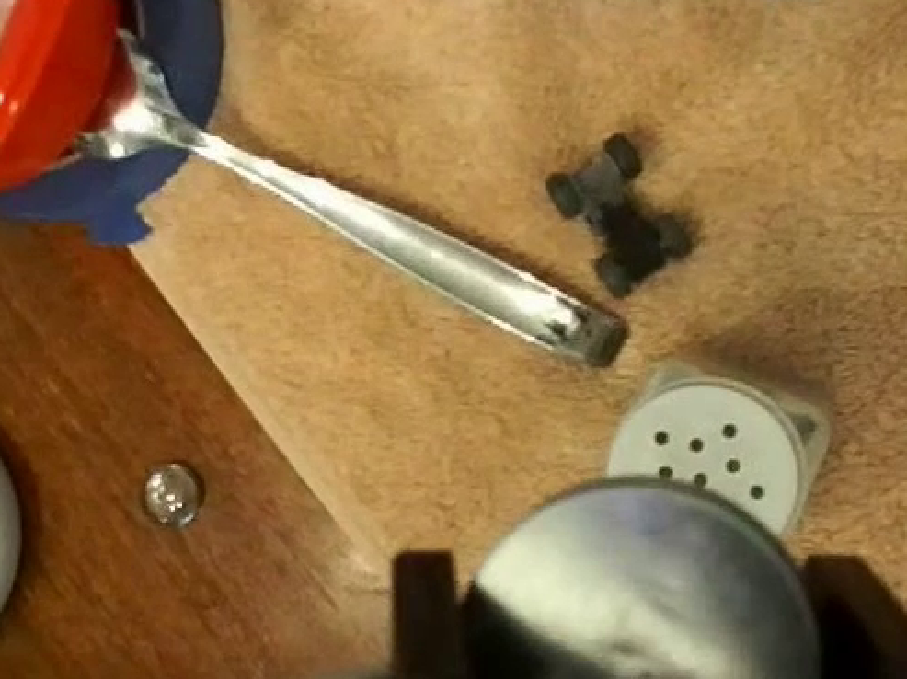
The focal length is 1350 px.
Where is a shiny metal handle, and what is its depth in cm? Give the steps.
Pixel: (405, 236)
Edges: (124, 108), (602, 309)
Size in the image = sqrt((602 - 124)^2 + (309 - 108)^2) = 519 px
Physical size: about 15.3 cm
Depth = focal length * physical size / size in the image = 1350 * 15.3 / 519 = 39.8 cm
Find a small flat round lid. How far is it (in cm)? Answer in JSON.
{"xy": [642, 674], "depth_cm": 16.3}
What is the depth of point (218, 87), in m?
0.416
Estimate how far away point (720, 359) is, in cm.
37.9
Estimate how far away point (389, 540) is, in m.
0.416
